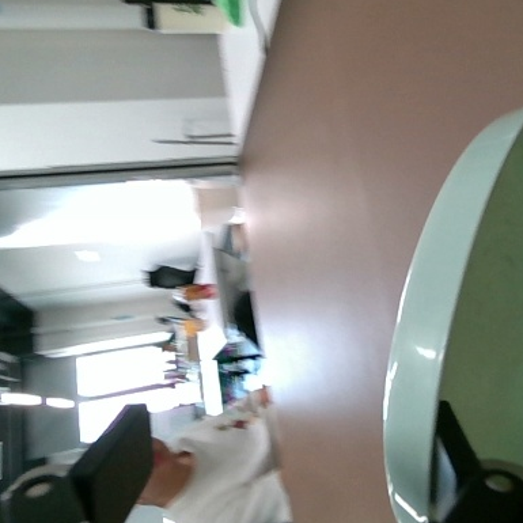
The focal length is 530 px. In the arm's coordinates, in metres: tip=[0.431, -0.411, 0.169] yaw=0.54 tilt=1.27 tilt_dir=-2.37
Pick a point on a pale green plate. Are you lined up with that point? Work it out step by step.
Pale green plate: at (495, 304)
Going straight down, the gripper lands at: (462, 378)
Offset right in the picture ≈ -0.009 m, after correcting for the viewing angle (in raw pixels, the point is right of the landing spot)
Offset up in the picture ≈ 0.020 m
Picture right, in the arm's axes = (cos(yaw), sin(yaw)) = (cos(0.54), sin(0.54)) = (0.858, 0.514)
Picture up, in the arm's axes = (-sin(yaw), cos(yaw)) = (-0.514, 0.858)
Move = offset right × picture right + offset up × picture up = -0.009 × (0.858, 0.514) + 0.020 × (-0.514, 0.858) = (-0.018, 0.013) m
Target = tip + move = (0.431, -0.411) + (-0.018, 0.013) = (0.413, -0.398) m
Length of the move = √((-0.018)² + 0.013²) = 0.022 m
Lined up (within 0.02 m)? 0.022 ≥ 0.02, so no
